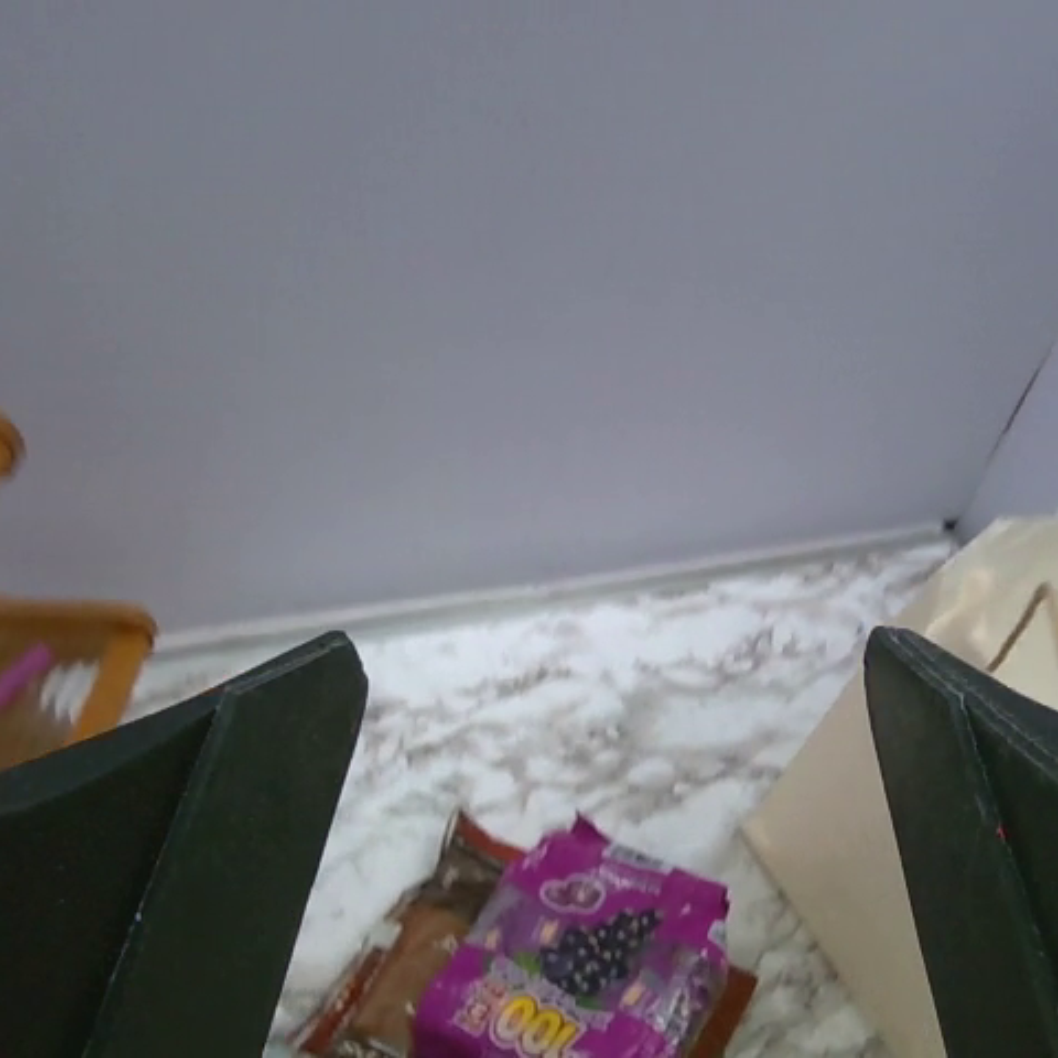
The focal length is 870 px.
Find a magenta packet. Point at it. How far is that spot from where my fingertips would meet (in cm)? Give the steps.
Where the fingertips would meet: at (611, 648), depth: about 14.9 cm
Magenta packet: at (569, 970), depth: about 47.2 cm
Forward = object depth - fingertip depth = 47.2 - 14.9 = 32.3 cm
Right of the fingertips: about -3.9 cm
Down from the fingertips: about 21.8 cm
Straight-line distance = sqrt(forward^2 + right^2 + down^2) = sqrt(32.3^2 + (-3.9)^2 + 21.8^2) = 39.2 cm
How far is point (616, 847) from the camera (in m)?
0.549
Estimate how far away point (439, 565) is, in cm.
77.2
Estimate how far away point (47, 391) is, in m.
0.536
